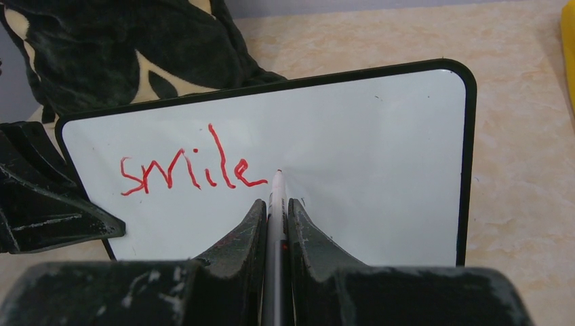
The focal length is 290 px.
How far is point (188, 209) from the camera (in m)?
0.235
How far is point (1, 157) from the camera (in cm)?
21.8
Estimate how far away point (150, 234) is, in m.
0.251
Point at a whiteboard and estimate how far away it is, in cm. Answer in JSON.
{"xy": [364, 132], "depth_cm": 18.5}
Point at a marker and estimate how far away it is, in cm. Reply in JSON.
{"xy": [278, 303], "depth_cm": 8.5}
